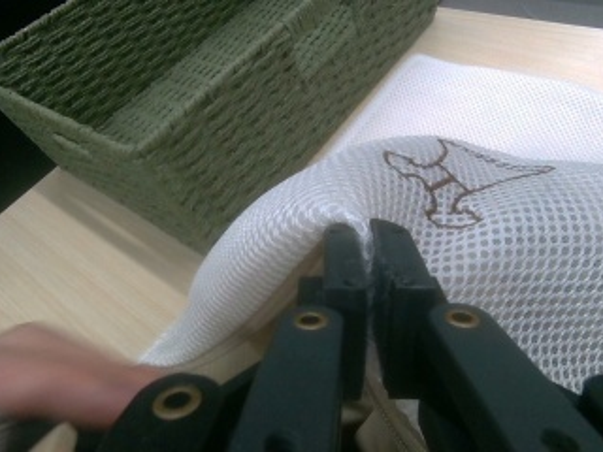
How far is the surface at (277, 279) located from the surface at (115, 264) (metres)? ~0.26 m.
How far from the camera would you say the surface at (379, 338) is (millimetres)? ~85 mm.
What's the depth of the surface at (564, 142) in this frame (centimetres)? ~31 cm.
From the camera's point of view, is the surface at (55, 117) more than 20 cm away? Yes.
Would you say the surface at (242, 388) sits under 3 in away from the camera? Yes.
